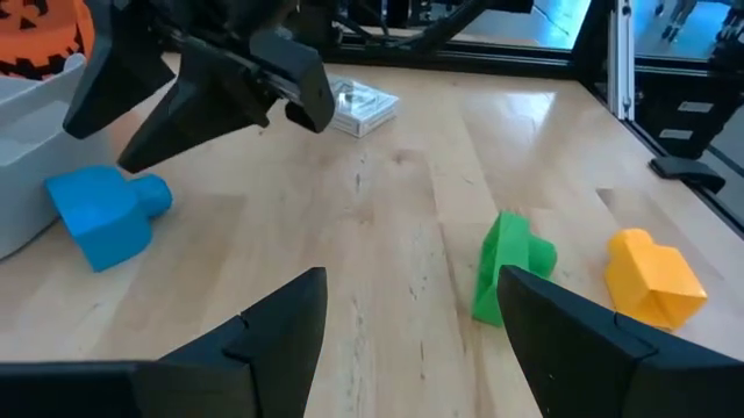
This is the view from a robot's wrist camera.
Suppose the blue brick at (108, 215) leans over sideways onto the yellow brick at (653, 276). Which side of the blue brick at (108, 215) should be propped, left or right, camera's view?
right
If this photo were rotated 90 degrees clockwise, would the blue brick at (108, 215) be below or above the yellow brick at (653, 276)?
above
